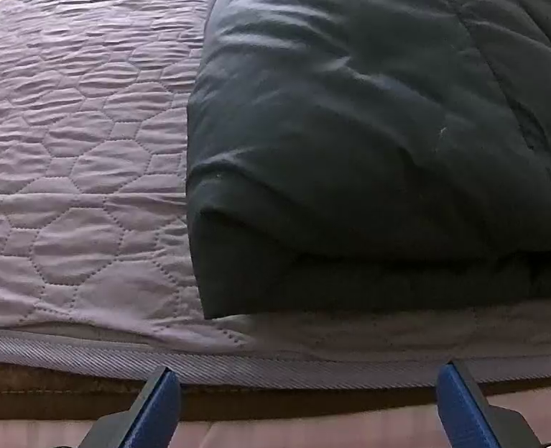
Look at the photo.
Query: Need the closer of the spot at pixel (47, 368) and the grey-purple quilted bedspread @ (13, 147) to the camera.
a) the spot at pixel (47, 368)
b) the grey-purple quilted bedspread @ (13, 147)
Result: a) the spot at pixel (47, 368)
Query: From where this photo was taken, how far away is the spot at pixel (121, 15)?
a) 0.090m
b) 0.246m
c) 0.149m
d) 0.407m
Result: d) 0.407m
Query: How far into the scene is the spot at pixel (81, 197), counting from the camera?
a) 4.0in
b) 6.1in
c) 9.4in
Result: c) 9.4in
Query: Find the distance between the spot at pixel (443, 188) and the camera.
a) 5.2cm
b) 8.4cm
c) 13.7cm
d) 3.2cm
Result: c) 13.7cm
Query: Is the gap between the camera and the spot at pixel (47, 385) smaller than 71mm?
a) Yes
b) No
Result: b) No
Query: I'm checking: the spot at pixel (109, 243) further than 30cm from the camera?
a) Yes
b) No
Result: b) No
